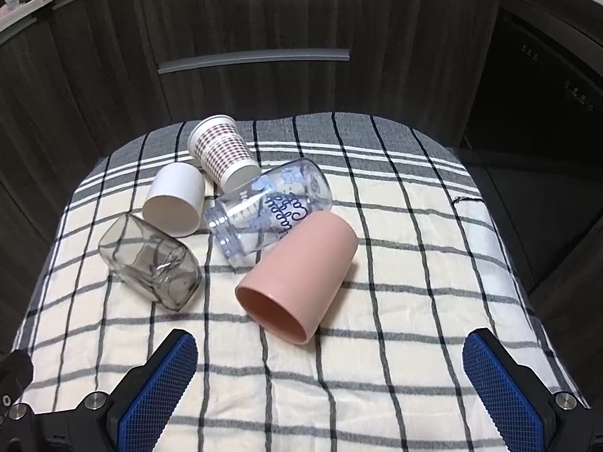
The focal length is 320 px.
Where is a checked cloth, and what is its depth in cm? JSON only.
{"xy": [357, 443], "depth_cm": 22.9}
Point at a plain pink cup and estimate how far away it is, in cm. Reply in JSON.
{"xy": [288, 294], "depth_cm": 23.7}
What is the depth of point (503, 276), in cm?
33.0
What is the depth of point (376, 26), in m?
0.764
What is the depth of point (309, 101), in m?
0.971
